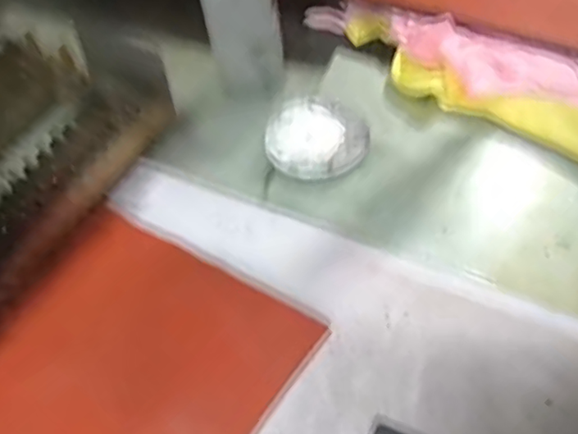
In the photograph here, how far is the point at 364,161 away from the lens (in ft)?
1.529

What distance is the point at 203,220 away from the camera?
0.438m

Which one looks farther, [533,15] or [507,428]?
[533,15]

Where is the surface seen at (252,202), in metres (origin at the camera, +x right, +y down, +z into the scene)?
(-0.028, -0.011, 0.448)

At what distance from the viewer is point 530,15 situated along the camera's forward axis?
49.7 centimetres

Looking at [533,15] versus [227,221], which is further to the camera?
[533,15]

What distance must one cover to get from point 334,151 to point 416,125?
0.246 ft

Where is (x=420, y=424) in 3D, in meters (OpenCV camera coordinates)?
(0.081, 0.127, 0.335)

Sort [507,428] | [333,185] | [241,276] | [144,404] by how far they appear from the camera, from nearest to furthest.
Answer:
[507,428] < [144,404] < [241,276] < [333,185]

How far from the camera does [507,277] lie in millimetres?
391

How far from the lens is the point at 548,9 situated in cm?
48.5

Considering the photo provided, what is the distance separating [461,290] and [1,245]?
1.132 ft

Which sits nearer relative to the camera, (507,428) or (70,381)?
(507,428)

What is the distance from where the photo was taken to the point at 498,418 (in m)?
0.329

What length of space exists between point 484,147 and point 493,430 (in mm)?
232

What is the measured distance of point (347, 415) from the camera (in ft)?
1.137

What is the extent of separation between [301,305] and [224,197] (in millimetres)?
115

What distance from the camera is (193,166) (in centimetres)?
47.9

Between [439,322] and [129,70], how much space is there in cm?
29.0

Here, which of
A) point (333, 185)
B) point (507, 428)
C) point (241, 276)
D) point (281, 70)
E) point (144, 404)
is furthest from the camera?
point (281, 70)

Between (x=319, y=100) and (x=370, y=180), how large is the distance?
98 millimetres

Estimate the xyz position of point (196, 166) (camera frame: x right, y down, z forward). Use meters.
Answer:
(-0.075, -0.041, 0.479)

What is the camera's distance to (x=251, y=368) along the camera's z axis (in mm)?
372
